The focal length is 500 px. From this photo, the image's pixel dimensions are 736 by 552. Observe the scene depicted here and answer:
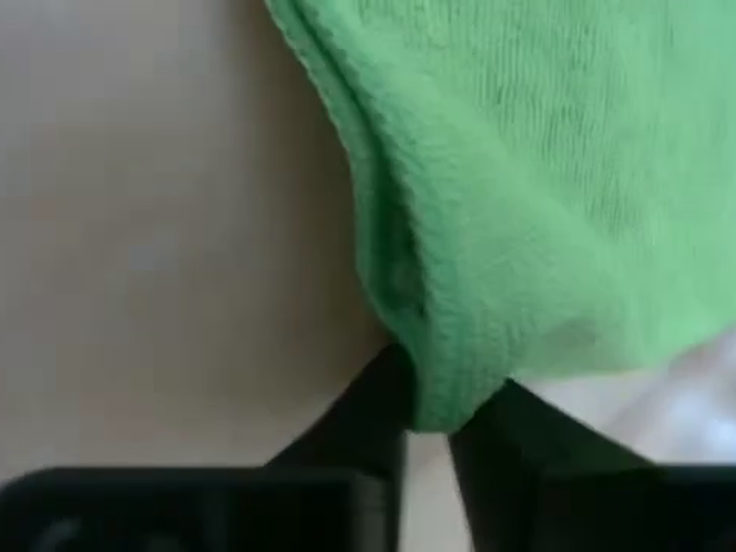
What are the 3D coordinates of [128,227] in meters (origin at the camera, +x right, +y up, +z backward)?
(-0.037, 0.007, -0.076)

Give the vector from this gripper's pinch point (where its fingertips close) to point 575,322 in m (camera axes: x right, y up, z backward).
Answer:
(0.038, 0.009, -0.010)

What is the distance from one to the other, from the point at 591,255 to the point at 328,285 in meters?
0.069

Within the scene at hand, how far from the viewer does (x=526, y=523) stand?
0.061 meters

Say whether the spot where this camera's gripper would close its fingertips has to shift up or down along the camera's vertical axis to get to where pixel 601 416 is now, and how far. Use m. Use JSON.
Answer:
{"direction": "down", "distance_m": 0.028}

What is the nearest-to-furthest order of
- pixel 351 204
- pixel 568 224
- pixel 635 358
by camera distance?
pixel 351 204 → pixel 568 224 → pixel 635 358

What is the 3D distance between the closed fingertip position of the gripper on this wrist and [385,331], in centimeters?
1.2

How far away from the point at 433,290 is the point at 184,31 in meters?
0.056

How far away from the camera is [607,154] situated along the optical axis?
0.430 ft

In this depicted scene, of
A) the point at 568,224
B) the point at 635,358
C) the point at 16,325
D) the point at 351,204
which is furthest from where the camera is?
the point at 635,358

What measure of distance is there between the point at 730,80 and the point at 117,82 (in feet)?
0.581

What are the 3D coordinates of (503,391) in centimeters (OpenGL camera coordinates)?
(2.2, -1.8, -7.8)

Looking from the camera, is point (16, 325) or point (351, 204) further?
point (351, 204)

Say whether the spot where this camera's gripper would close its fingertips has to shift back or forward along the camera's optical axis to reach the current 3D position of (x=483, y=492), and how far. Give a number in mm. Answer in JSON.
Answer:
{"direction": "back", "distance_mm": 33}

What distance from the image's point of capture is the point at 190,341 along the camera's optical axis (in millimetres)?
86

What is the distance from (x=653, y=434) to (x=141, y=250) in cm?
20.1

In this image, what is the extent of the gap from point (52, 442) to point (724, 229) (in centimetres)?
20.4

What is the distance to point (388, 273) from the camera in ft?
0.318

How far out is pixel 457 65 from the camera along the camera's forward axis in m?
0.102

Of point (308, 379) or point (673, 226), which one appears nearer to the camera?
point (308, 379)

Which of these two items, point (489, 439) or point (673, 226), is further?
point (673, 226)

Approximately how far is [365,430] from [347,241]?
4.1 centimetres

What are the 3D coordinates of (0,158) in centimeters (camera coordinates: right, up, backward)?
(-4.9, 1.5, -6.6)

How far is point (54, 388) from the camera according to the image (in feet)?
0.251

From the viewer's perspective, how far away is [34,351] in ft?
0.243

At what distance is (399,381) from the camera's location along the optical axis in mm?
85

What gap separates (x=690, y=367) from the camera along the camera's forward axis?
19.6cm
